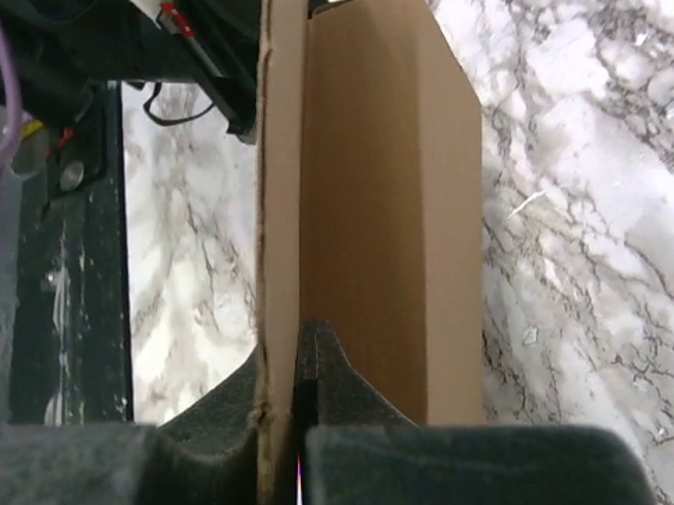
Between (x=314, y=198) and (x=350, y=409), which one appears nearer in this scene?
(x=350, y=409)

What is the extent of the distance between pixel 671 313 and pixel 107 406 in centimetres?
37.1

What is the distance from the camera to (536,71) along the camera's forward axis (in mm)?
352

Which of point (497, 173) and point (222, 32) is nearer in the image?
point (222, 32)

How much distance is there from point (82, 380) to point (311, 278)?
307 mm

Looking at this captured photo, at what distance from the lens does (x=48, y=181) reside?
53.3 cm

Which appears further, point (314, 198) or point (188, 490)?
point (314, 198)

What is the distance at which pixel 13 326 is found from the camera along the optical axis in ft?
1.57

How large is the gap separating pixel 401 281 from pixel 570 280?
14.4 centimetres

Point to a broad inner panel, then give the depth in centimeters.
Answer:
[393, 202], 20.2 centimeters

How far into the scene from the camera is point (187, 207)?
0.44 meters

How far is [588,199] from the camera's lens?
0.31m

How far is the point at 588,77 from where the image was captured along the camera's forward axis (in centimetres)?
33.5

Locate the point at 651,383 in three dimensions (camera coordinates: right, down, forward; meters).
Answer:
(0.151, 0.063, 0.264)

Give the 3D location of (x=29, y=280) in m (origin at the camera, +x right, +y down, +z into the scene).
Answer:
(-0.282, 0.026, 0.494)

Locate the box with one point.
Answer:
[283,202]

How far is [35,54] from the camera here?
1.113 ft

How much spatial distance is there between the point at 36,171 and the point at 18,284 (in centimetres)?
12.5

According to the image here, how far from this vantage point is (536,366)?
0.29 m
